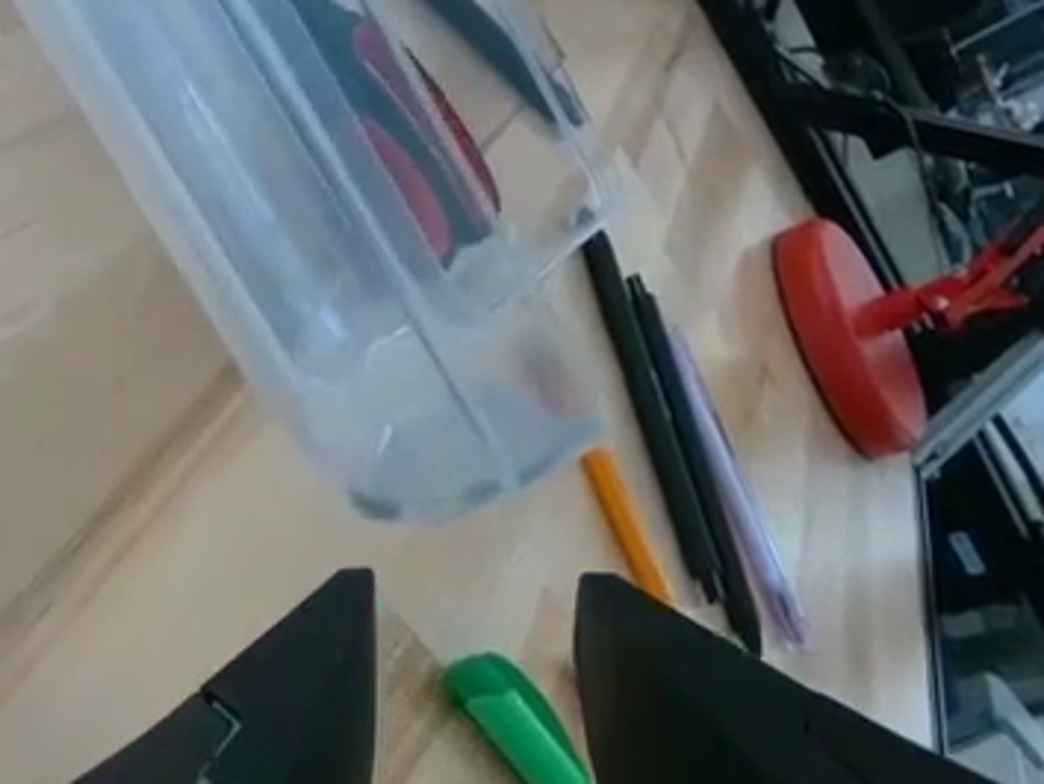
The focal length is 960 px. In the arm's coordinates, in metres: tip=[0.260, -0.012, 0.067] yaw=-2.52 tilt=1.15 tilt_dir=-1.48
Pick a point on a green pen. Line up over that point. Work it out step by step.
Green pen: pixel (547, 747)
Going straight down, the gripper lands at: (99, 734)
Gap right in the image: about 0.107 m
Gap up in the image: about 0.016 m
Image right, in the arm's axes = (cos(yaw), sin(yaw)) = (cos(-2.52), sin(-2.52)) = (-0.813, -0.582)
Image up, in the arm's axes = (-sin(yaw), cos(yaw)) = (0.582, -0.813)
Move = gap right * image right + gap up * image up = 0.107 * (-0.813, -0.582) + 0.016 * (0.582, -0.813) = (-0.078, -0.075) m
New position = tip + move = (0.260, -0.012) + (-0.078, -0.075) = (0.182, -0.087) m
Distance to move = sqrt((-0.078)^2 + (-0.075)^2) = 0.108 m
Lined up already (within 0.02 m)? 0.108 >= 0.02, so no
